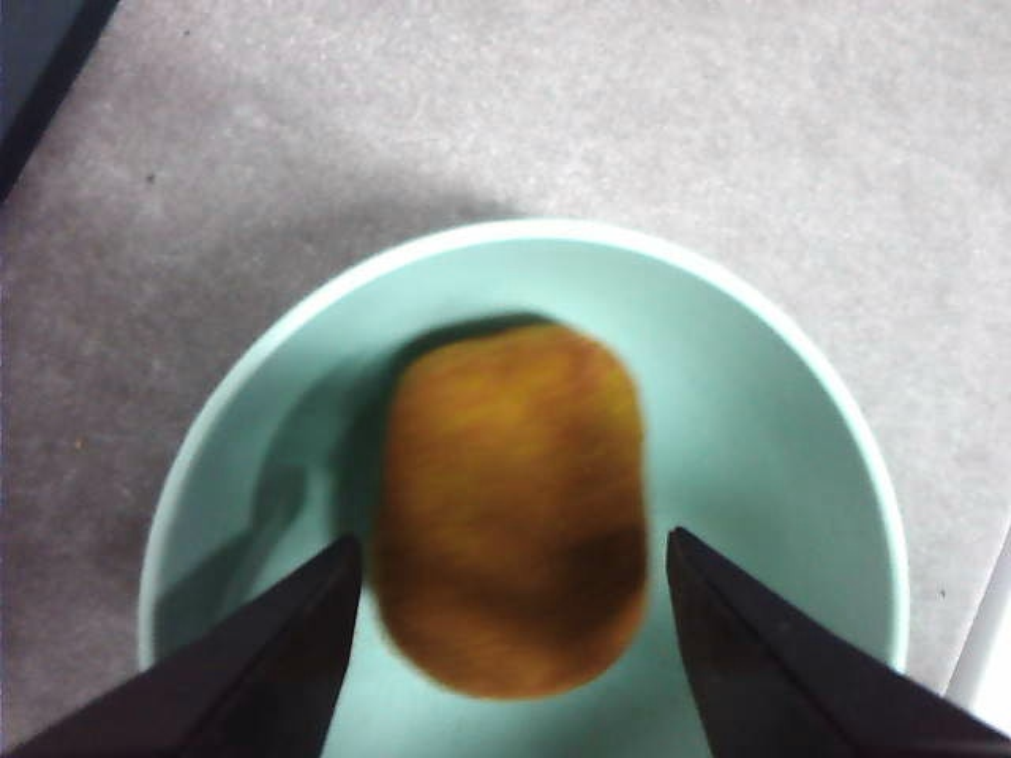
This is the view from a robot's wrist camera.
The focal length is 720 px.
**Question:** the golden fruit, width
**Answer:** 0.048 metres

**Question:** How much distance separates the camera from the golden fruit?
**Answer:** 0.120 metres

